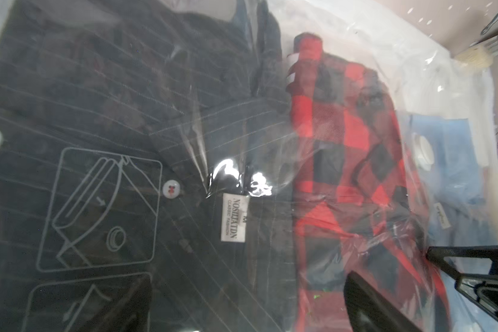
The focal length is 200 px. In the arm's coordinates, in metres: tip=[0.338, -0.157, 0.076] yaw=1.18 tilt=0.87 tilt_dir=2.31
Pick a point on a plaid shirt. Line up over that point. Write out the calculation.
Plaid shirt: pixel (356, 231)
Spot straight below the gripper: (217, 268)
Error right in the picture ≈ 0.133 m
Error up in the picture ≈ 0.021 m
Picture right, in the arm's axes = (cos(yaw), sin(yaw)) = (cos(1.18), sin(1.18)) = (0.381, 0.925)
Picture up, in the arm's axes = (-sin(yaw), cos(yaw)) = (-0.925, 0.381)
Move = error right × picture right + error up × picture up = 0.133 × (0.381, 0.925) + 0.021 × (-0.925, 0.381) = (0.031, 0.131) m
Target = tip + move = (0.338, -0.157) + (0.031, 0.131) = (0.369, -0.026) m
Length of the move = √(0.031² + 0.131²) = 0.135 m
Lined up before the move (within 0.02 m)? 0.135 ≥ 0.02, so no
